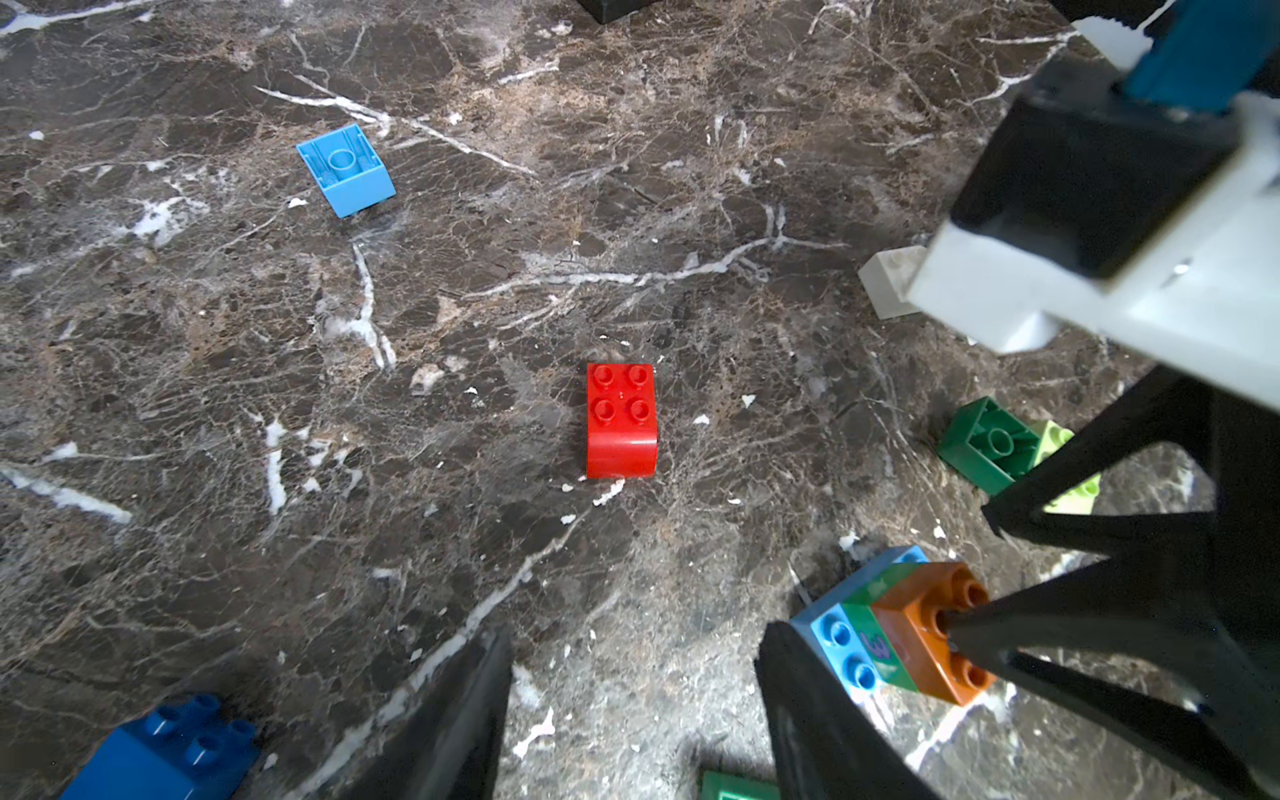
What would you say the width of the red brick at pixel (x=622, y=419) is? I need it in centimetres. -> About 3.1cm, judging by the image.
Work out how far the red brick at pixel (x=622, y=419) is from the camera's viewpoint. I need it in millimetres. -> Estimated at 203mm.
